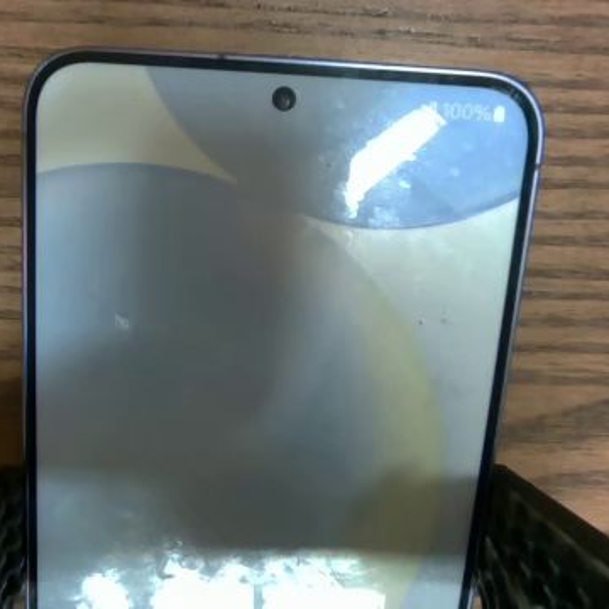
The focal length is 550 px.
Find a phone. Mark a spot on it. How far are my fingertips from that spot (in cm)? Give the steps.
Where the fingertips would meet: pixel (233, 500), depth ~ 9.5 cm
Phone: pixel (279, 202), depth ~ 7.9 cm
Forward = object depth - fingertip depth = 7.9 - 9.5 = -1.6 cm
Right of the fingertips ~ 0.7 cm
Down from the fingertips ~ -4.8 cm
Straight-line distance = sqrt(forward**2 + right**2 + down**2) = sqrt((-1.6)**2 + 0.7**2 + (-4.8)**2) = 5.1 cm
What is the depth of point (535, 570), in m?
0.074
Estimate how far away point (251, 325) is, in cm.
8.2
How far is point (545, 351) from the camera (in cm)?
9.4
